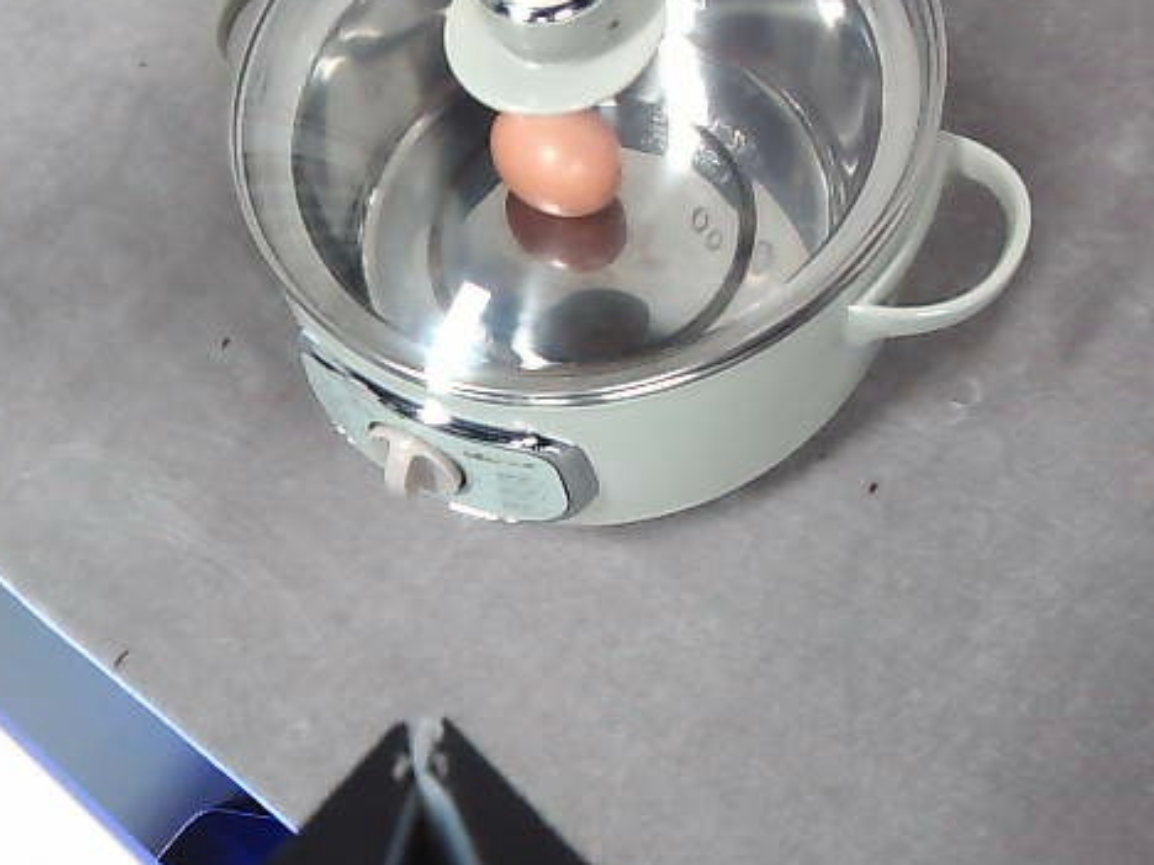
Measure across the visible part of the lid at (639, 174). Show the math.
True size ≈ 23.0 cm
Edges: (237, 174), (923, 174)
Apparent size = 923 − 237 = 686 px
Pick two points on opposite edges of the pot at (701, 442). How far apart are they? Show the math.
True size ≈ 25.2 cm
Edges: (252, 237), (1029, 237)
Apparent size = 1029 − 252 = 777 px
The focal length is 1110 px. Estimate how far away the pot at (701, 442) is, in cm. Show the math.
Distance = focal length × true size ÷ apparent size = 1110 × 25.2 ÷ 777 = 36.0 cm
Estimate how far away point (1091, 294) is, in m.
0.463
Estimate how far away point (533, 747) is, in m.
0.450
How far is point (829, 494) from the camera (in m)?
0.459
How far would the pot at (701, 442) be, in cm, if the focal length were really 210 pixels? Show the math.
Distance = focal length × true size ÷ apparent size = 210 × 25.2 ÷ 777 = 6.8 cm
